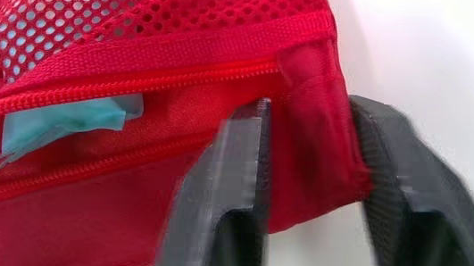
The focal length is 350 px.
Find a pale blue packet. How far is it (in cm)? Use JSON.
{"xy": [65, 127], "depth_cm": 10.8}
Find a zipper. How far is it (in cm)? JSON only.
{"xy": [137, 86], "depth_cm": 9.5}
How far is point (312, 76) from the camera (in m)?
0.09
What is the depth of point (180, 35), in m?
0.10
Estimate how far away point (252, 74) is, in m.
0.10
